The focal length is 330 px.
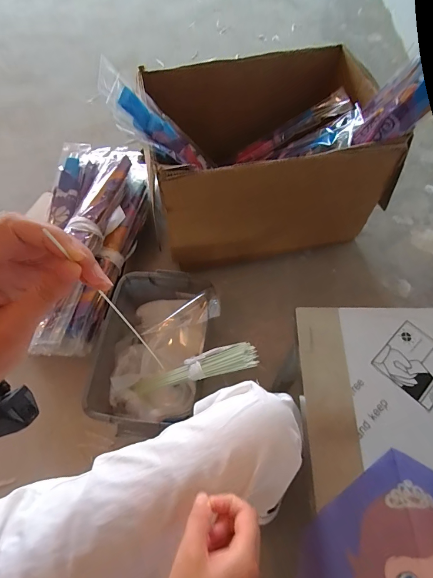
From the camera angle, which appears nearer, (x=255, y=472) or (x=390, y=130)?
(x=255, y=472)

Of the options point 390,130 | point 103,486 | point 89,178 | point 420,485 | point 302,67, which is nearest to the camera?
point 103,486

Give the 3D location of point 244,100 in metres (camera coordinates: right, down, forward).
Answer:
(0.084, -0.568, 1.001)

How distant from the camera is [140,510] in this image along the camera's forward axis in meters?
0.316

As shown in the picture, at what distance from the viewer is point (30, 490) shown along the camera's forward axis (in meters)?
0.367

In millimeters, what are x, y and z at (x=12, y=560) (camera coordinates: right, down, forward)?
(-186, 246, 302)

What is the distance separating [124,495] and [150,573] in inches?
2.81

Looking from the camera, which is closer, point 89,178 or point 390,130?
point 390,130

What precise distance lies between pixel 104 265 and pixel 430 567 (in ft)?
2.880

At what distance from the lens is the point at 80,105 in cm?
156.0

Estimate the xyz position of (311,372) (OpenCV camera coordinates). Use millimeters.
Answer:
(136, 119, 476)

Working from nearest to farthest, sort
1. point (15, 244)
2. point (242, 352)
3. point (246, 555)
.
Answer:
point (15, 244) → point (246, 555) → point (242, 352)

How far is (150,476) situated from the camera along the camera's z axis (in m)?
0.329

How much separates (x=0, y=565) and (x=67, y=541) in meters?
0.065

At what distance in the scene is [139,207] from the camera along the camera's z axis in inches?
40.84

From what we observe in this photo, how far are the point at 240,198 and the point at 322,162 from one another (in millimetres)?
206

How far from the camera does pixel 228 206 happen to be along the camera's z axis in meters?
0.834

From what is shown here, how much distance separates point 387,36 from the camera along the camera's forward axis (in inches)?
67.27

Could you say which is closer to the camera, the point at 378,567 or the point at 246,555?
the point at 246,555

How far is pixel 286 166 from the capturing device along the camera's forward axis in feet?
2.498

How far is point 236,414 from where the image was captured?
36.4 centimetres

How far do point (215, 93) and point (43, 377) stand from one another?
1.015 metres

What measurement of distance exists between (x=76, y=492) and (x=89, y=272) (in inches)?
10.03
